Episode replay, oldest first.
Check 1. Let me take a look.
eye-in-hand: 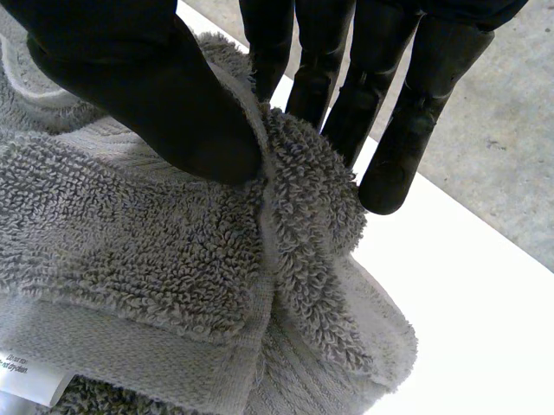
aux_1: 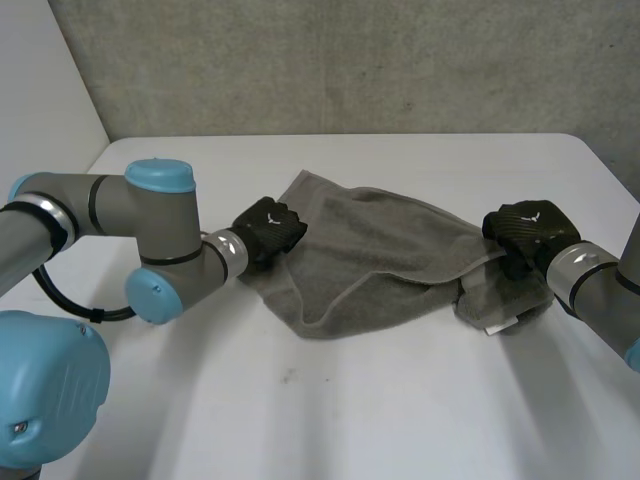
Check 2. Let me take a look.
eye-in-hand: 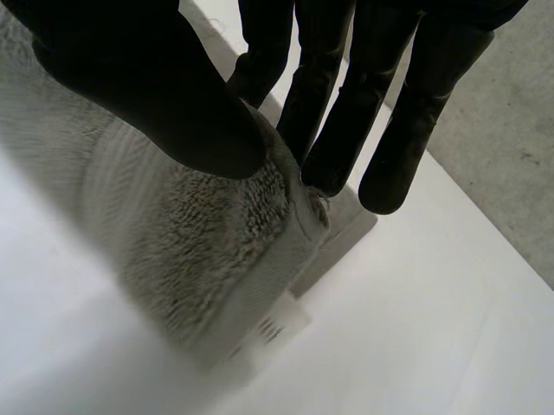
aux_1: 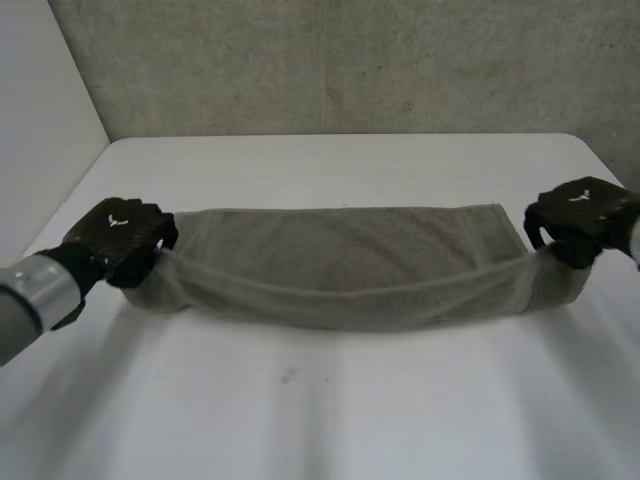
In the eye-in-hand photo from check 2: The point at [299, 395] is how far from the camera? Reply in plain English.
The camera sees the point at [299, 395] at a depth of 33 centimetres.
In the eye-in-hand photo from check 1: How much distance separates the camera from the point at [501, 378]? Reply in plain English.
The distance from the camera to the point at [501, 378] is 37 centimetres.
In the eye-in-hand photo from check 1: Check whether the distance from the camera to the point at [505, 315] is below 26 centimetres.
No
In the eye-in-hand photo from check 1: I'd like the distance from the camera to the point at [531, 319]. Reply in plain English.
The distance from the camera to the point at [531, 319] is 46 centimetres.
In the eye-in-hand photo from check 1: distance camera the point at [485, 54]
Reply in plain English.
Measured from the camera, the point at [485, 54] is 51 centimetres away.
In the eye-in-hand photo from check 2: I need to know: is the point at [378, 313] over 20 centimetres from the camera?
Yes
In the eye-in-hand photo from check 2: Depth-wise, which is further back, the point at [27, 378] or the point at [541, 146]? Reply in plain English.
From the camera's viewpoint, the farther of the point at [27, 378] and the point at [541, 146] is the point at [541, 146].
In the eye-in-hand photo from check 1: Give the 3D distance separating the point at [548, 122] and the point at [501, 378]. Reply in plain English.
Measured point to point, the point at [548, 122] and the point at [501, 378] are 37 centimetres apart.
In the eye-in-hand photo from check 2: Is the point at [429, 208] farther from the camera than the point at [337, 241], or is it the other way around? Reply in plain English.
When the point at [429, 208] and the point at [337, 241] are compared by camera distance, the farther is the point at [429, 208].
